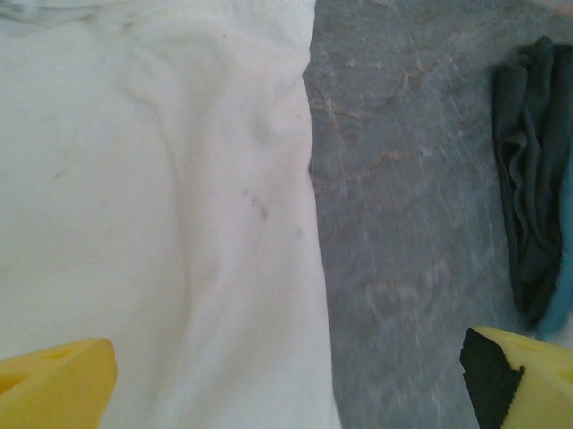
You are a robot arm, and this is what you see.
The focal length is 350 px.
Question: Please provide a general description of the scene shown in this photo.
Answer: A white piece of fabric with a few small dark marks lies over the left side of a grey, marbled surface. Dark folded fabric and something blue are partly visible at the right edge. Yellow gripper fingers appear in the two lower corners.

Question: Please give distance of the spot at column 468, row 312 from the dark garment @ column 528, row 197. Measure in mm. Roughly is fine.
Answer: 103

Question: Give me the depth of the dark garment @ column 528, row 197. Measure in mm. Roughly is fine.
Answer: 272

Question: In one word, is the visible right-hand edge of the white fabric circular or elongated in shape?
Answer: Elongated

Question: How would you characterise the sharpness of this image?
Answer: Soft and somewhat blurry.

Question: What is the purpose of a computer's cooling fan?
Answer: A cooling fan moves air through the computer to carry heat away from its components.

